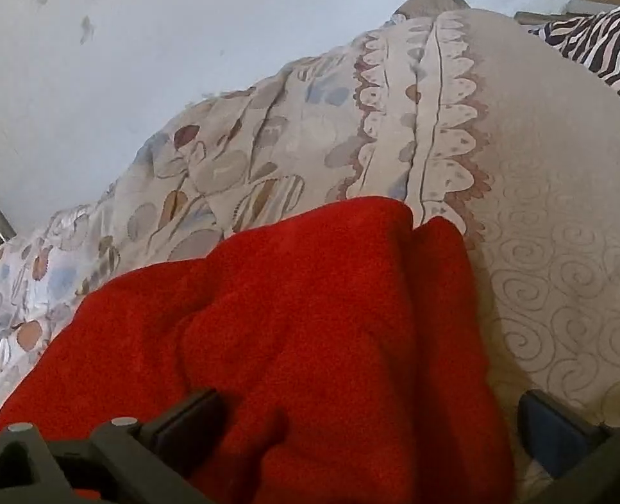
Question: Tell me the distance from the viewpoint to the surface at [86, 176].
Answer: 163.9 centimetres.

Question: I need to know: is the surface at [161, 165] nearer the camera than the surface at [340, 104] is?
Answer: No.

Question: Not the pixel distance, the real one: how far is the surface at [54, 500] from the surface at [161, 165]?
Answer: 62.4 centimetres.

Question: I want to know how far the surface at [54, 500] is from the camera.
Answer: 5.8 centimetres.

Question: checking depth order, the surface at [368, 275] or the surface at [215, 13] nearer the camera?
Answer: The surface at [368, 275].

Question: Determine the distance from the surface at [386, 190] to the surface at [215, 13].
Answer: 123.1 centimetres.

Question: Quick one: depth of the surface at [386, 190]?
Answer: 31.7 centimetres.

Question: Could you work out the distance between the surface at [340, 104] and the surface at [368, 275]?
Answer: 40.0 centimetres.

